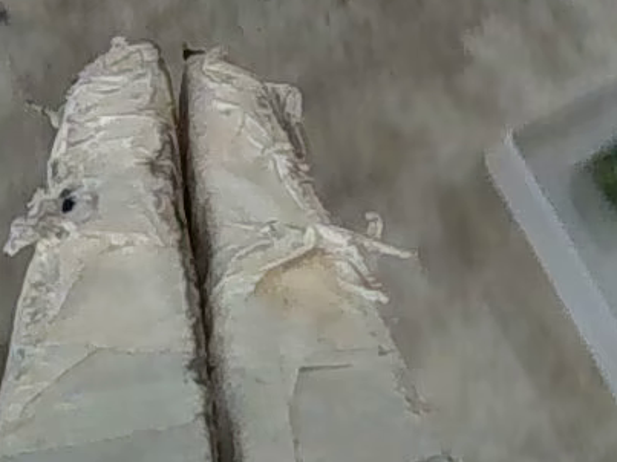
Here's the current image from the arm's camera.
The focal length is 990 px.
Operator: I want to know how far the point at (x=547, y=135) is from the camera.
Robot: Estimated at 665 mm.
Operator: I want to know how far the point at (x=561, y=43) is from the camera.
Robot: Estimated at 670 mm.
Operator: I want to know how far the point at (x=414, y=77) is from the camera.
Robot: Estimated at 654 mm.
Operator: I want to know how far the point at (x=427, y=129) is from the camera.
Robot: Estimated at 654 mm.
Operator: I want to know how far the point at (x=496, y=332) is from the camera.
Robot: Estimated at 654 mm.
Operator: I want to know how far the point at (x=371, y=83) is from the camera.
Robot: Estimated at 650 mm.
